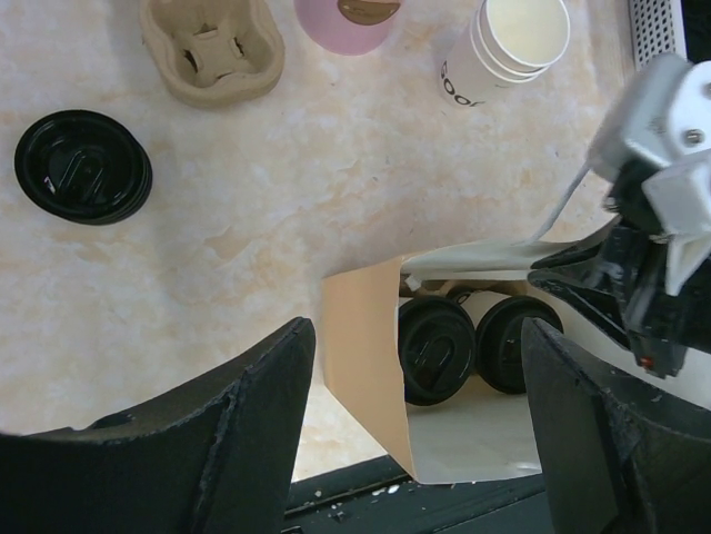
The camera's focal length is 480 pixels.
Straight-line range from the fingertips to the black lid at pixel (83, 164): 38.9 centimeters.
